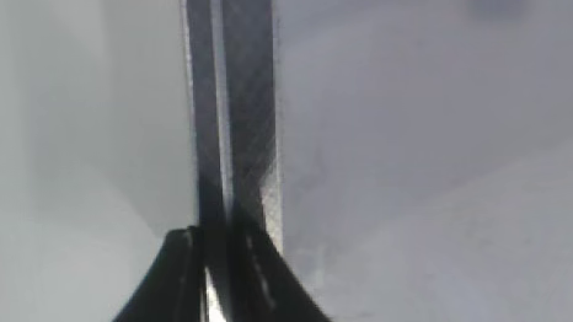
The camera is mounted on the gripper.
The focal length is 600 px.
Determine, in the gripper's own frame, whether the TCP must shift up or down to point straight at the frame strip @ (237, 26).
Up.

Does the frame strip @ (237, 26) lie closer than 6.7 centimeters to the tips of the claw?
Yes.

